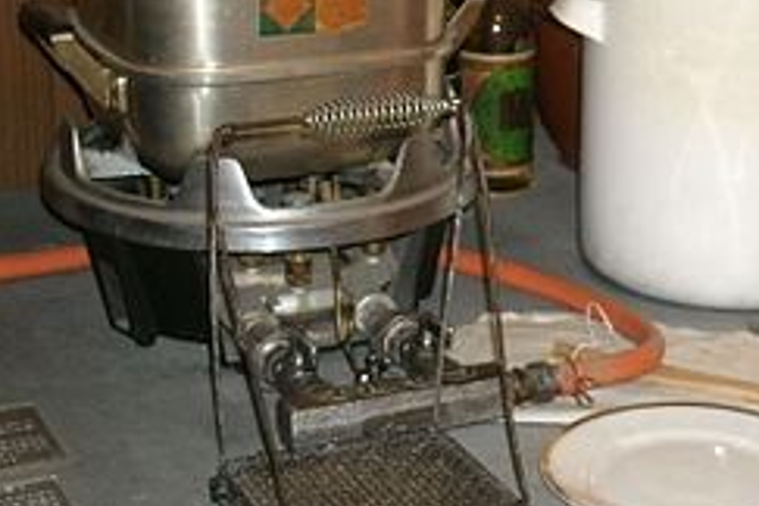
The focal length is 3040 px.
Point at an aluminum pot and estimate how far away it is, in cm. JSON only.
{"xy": [245, 101], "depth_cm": 231.1}
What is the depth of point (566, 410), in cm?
231.2
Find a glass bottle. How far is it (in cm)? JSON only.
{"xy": [501, 51], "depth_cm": 271.0}
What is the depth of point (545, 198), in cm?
277.2
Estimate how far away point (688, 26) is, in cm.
244.1
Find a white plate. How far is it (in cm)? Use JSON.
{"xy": [694, 470], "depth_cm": 224.0}
